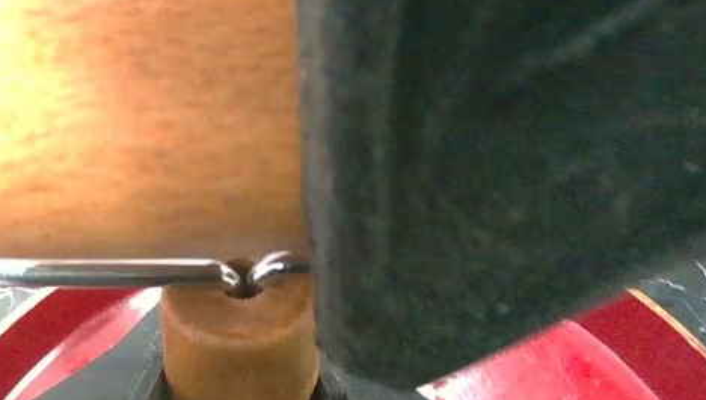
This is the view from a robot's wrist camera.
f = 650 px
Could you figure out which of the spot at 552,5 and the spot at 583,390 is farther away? The spot at 583,390.
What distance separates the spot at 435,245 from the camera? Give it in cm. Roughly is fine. 5 centimetres.
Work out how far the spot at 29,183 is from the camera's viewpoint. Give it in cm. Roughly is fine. 5 centimetres.
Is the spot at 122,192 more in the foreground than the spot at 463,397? Yes.
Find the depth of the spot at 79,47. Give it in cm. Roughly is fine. 5 centimetres.
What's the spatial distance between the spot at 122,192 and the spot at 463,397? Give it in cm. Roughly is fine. 20 centimetres.
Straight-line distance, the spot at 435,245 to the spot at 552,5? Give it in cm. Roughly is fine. 2 centimetres.
